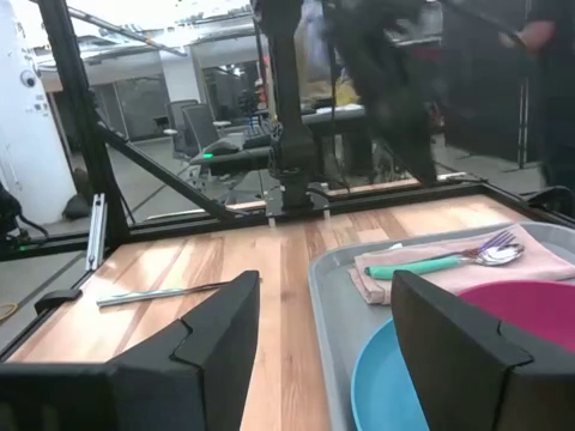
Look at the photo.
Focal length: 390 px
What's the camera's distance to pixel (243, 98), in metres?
4.037 metres
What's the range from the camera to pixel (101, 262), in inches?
27.6 inches
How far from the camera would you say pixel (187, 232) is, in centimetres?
79.3 centimetres
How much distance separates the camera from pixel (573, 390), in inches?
1.8 inches
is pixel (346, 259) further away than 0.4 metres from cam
Yes
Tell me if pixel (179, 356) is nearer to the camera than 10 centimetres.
Yes
